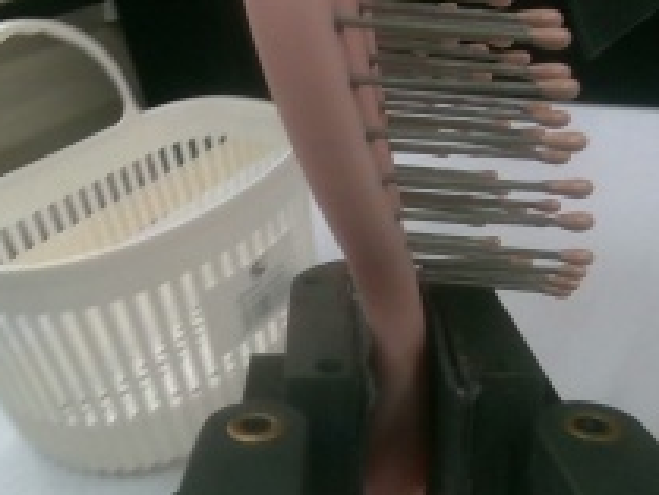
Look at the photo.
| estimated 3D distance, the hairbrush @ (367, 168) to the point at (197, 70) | 141.7 cm |
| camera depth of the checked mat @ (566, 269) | not in this picture |
